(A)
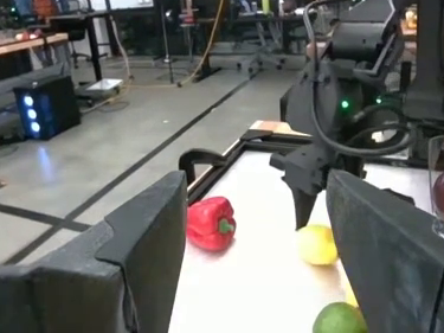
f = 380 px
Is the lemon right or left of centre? right
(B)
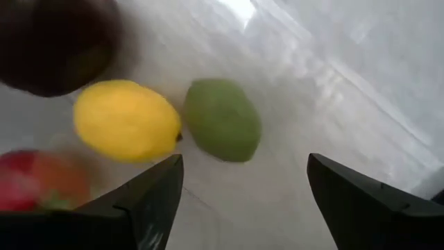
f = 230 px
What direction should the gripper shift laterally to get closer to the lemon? left
